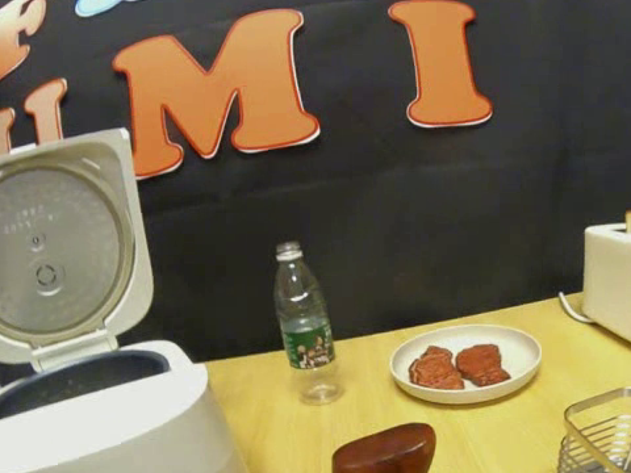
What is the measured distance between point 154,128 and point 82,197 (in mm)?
383

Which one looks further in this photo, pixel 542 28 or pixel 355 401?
pixel 542 28

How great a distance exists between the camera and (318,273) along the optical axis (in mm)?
751

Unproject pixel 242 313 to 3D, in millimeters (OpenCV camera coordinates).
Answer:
(-139, 159, 766)

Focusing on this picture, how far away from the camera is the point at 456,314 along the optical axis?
2.468 ft

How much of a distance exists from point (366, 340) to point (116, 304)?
43.0 cm

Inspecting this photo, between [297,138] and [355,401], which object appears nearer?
[355,401]

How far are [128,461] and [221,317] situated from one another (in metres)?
0.624

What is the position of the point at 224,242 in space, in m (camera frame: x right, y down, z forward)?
(-0.166, 0.009, 0.749)

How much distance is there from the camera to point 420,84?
27.63 inches

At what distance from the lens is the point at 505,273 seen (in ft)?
2.423

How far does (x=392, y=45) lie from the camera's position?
0.692m

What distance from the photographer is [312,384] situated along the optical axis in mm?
502

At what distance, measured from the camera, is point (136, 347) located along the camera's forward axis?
0.398m

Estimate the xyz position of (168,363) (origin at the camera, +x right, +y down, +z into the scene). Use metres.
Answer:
(-0.135, 0.123, 0.345)

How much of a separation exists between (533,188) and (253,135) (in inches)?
20.67

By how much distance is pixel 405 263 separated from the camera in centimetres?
74.3

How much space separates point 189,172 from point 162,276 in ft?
0.739

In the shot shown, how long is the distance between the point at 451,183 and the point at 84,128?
716 mm

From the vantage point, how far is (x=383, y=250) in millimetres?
742
